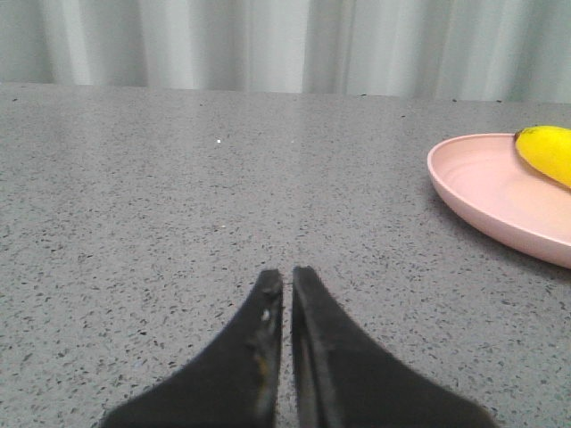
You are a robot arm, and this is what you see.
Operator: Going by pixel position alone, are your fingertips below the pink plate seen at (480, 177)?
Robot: Yes
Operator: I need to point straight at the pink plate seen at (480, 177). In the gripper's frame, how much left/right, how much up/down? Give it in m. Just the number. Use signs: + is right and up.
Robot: [0.165, -0.042]
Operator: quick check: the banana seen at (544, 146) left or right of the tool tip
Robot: right
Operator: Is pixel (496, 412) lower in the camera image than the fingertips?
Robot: Yes
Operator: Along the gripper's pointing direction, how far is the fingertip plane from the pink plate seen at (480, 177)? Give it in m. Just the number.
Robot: 0.249
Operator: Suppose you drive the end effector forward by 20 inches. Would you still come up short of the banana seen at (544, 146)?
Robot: No
